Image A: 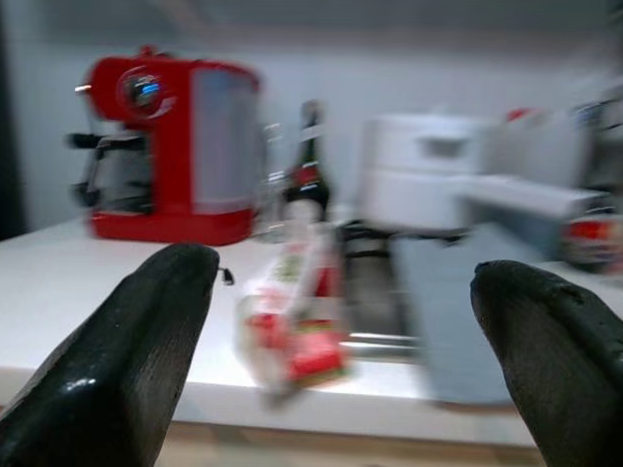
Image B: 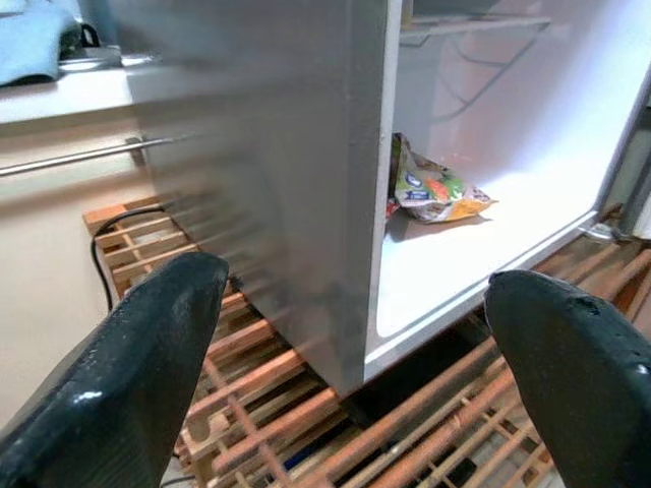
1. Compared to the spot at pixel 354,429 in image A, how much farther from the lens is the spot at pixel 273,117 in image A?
0.525m.
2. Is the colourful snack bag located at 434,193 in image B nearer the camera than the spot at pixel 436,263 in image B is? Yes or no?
No.
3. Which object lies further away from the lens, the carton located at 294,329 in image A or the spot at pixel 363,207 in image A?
The spot at pixel 363,207 in image A.
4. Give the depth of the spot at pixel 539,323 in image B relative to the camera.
0.081m.
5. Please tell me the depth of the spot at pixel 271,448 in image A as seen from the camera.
0.298m.
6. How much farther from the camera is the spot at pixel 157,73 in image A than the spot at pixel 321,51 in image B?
0.366m.
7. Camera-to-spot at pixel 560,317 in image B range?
0.075m.
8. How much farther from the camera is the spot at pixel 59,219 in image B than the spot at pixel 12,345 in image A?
0.157m.
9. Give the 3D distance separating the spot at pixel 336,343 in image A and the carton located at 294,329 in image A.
0.035m.
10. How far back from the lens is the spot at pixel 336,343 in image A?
0.291m.
